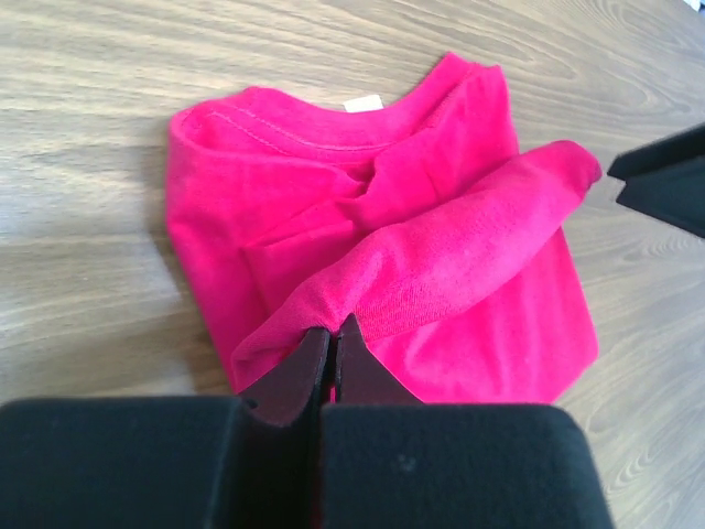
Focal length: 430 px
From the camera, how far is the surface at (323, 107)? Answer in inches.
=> around 8.6 in
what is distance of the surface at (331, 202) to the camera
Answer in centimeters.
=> around 20.0 cm
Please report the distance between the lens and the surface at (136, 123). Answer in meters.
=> around 0.168 m
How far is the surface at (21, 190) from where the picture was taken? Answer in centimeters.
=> around 14.7 cm
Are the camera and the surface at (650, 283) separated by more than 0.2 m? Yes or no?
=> yes
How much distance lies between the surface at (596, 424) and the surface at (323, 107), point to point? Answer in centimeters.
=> around 36.2 cm
